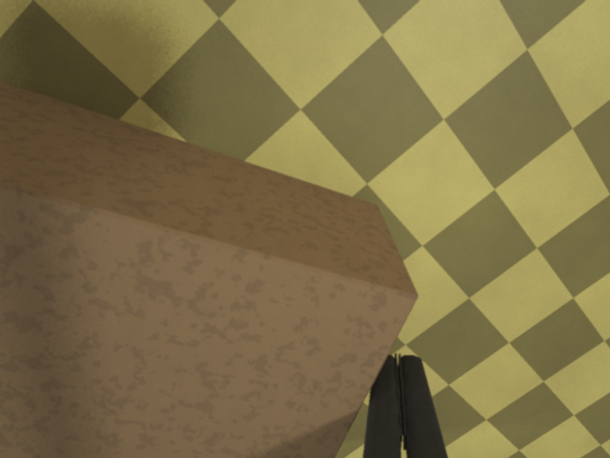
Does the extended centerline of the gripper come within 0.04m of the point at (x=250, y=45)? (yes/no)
No.
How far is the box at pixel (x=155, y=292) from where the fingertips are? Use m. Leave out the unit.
0.080
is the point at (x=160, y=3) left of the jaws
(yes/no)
Yes.
